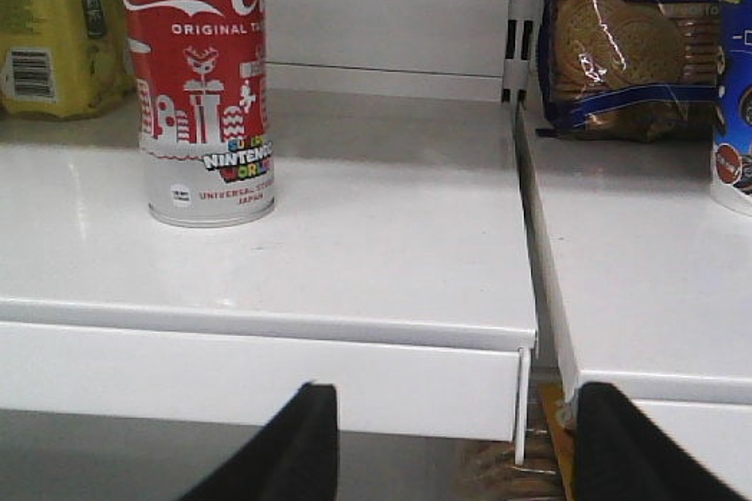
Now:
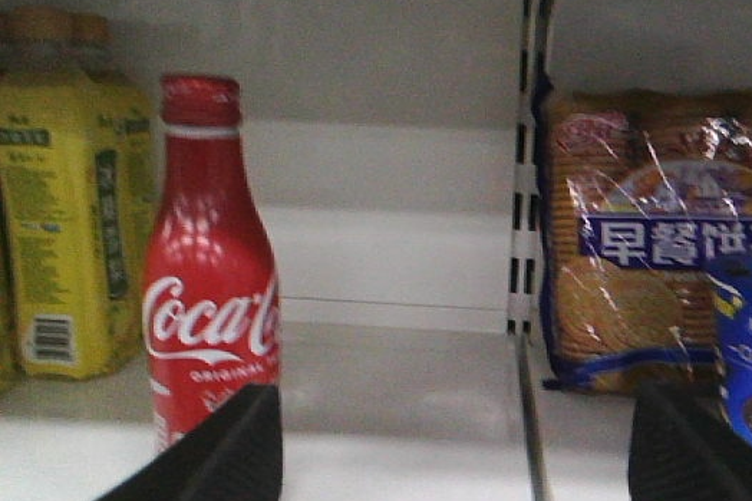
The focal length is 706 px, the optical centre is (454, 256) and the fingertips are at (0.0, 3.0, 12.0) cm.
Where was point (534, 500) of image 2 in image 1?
[522, 200]
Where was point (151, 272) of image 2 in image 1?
out of view
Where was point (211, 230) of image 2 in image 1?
out of view
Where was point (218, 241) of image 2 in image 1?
out of view
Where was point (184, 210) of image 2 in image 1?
out of view
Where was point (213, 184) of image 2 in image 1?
out of view
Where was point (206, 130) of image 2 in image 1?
out of view
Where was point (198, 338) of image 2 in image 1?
out of view
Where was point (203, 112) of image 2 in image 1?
out of view
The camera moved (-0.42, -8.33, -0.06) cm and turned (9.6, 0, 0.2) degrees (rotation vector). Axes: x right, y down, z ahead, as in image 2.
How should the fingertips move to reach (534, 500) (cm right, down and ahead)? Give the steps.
In image 1: (522, 200)
Lens distortion: small
Without the rotation = (522, 200) rotated by (-9.6, 0, -0.2) degrees = (522, 318)
Shift in y = 318 − 500 = -182 px
Pixels from centre = 318 − 256 = 62 px
Depth = (focal length × move down − pixels from centre × move ahead) ÷ shift = (706 × (-8.33) − 62 × (-0.06)) ÷ (-182) = (-5880.98 − (-3.72)) ÷ (-182) = -5877.26 ÷ (-182) = 32.3 cm
Right of the camera = (x − centre x) × depth ÷ focal length = (534 − 454) × 32.3 ÷ 706 = 3.7 cm
Down from the camera = (y − centre y) × depth ÷ focal length = (500 − 256) × 32.3 ÷ 706 = 11.2 cm
From the fingertips = (right, down, depth) − fingertips = (3.7, 11.2, 32.3) − (0.0, 3.0, 12.0) = (3.7, 8.2, 20.3) cm
Between the fingers? no
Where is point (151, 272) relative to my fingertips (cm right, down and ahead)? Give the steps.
In image 1: out of view, so can't triangulate
Depth ≈ 26.3 cm
Right of the camera = (x − centre x) × depth ÷ focal length = (151 − 454) × 26.3 ÷ 706 = -11.3 cm
Down from the camera = (y − centre y) × depth ÷ focal length = (272 − 256) × 26.3 ÷ 706 = 0.6 cm
From the fingertips = (right, down, depth) − fingertips = (-11.3, 0.6, 26.3) − (0.0, 3.0, 12.0) = (-11.3, -2.4, 14.3) cm
Between the fingers? no
